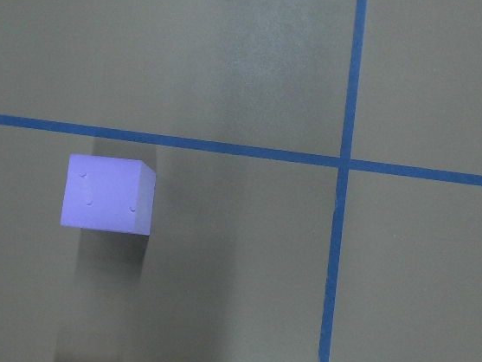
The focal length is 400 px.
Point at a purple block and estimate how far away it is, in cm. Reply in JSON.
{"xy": [108, 196], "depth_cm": 32.9}
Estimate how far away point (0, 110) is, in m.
0.405
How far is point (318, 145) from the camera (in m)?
0.391
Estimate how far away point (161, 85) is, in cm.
40.3
